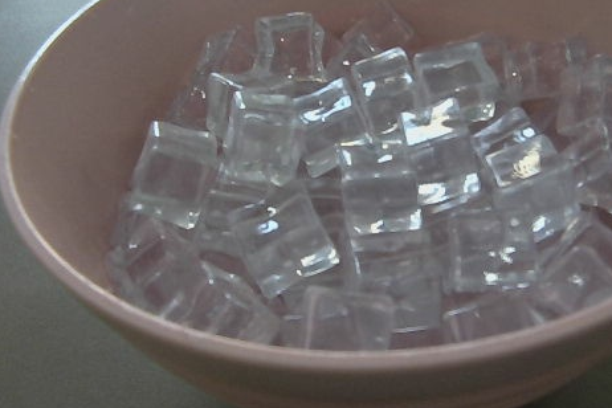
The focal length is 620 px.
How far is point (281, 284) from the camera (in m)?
0.16
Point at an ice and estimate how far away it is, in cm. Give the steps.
Location: (175, 168)
Endpoints: (138, 160), (207, 184)
Size in pixels = √((207 - 138)² + (184 - 160)²) = 73 px
Real size ≈ 2.3 cm
Depth = focal length · real size / size in pixels = 620 · 2.3 / 73 = 19.5 cm
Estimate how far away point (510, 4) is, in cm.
24.3
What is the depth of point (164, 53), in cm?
22.4
